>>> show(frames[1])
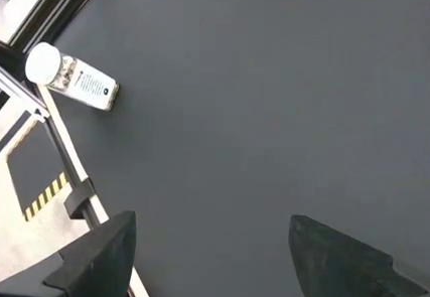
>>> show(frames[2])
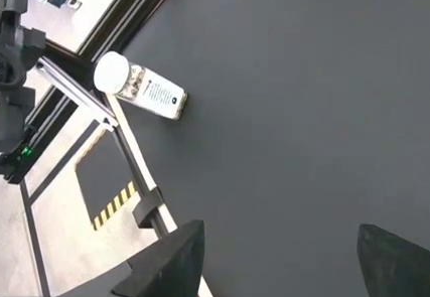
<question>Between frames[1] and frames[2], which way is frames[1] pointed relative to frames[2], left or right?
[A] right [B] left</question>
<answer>[A] right</answer>
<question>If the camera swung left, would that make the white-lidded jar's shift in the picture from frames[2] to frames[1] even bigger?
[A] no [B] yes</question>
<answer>[A] no</answer>
